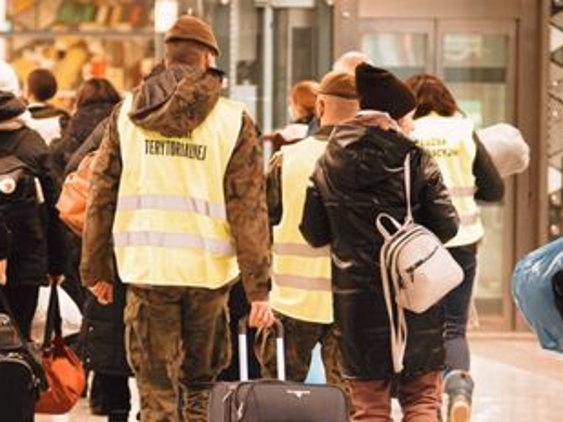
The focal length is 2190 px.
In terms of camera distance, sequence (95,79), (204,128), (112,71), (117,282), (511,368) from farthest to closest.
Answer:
(112,71) → (511,368) → (95,79) → (117,282) → (204,128)

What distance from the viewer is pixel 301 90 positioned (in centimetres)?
1077

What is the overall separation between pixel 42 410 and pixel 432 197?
2.34m

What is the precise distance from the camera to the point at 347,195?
25.8 feet

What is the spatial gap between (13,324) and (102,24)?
1929cm

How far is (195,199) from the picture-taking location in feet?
24.9

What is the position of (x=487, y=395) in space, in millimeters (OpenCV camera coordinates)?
(1203, 1082, 12852)

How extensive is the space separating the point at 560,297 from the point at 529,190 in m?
9.02

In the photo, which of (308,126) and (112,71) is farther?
(112,71)

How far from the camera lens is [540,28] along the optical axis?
55.1 feet

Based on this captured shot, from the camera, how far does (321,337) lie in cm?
860

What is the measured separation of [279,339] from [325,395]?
0.68 metres

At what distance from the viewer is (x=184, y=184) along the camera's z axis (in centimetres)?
758

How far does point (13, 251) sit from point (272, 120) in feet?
21.8

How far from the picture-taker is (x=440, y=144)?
34.1ft

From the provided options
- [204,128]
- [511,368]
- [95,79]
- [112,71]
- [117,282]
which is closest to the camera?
[204,128]

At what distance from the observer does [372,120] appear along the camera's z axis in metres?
7.90

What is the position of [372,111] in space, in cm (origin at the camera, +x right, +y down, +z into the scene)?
(33, -36, 793)

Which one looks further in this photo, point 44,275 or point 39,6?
point 39,6

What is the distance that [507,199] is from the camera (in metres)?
16.9

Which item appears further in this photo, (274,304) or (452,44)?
(452,44)

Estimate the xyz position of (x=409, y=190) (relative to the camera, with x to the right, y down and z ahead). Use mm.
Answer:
(454, -74, 7834)

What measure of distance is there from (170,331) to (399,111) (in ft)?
3.95
